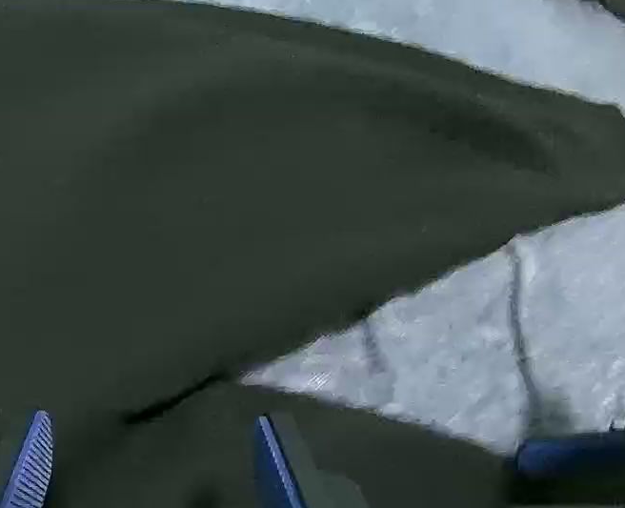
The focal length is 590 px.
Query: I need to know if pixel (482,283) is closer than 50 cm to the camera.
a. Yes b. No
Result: a. Yes
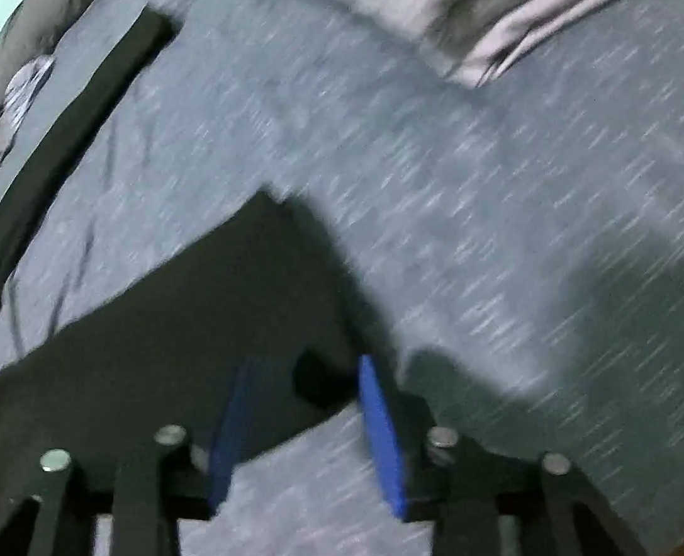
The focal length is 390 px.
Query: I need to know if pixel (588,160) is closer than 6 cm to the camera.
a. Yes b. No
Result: b. No
